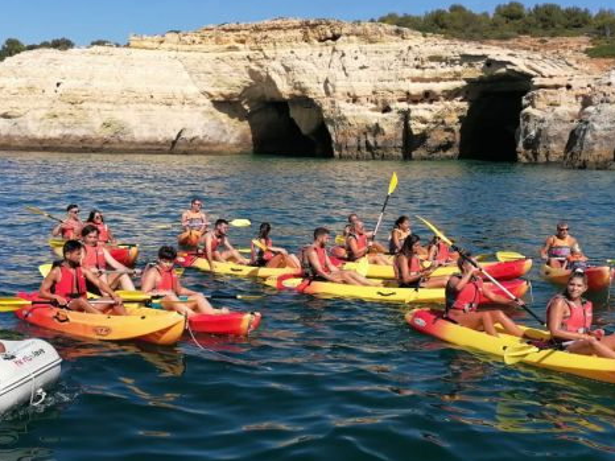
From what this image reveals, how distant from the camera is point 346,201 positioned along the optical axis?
27.3 meters

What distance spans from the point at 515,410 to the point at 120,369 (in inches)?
168

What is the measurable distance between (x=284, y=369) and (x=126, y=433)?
2.46 metres

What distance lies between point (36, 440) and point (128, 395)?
139 centimetres

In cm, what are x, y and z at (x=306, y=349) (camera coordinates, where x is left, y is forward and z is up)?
(1, 1002, -146)

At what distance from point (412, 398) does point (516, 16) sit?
70.6 metres

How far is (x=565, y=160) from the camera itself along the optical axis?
42.0m

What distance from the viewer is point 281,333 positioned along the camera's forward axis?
10780 mm

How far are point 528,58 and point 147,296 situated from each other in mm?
37392

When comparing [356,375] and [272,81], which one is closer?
[356,375]

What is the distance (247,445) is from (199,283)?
7.58 m

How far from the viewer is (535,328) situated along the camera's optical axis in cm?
1087

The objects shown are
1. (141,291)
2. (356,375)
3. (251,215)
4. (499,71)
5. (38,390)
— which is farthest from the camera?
(499,71)

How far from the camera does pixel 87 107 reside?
4956cm

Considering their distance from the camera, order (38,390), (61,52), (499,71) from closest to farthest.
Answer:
(38,390) → (499,71) → (61,52)

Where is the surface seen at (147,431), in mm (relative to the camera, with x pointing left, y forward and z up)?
(1431, 7172, -1788)

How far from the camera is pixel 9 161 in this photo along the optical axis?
41.4 meters

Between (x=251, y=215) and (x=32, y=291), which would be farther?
(x=251, y=215)

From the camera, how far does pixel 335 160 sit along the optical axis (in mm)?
47171

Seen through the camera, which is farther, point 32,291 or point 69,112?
point 69,112

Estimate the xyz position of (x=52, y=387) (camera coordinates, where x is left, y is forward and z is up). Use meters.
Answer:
(2.55, 8.01, -1.57)

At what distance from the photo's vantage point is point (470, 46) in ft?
146

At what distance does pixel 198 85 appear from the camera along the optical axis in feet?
166
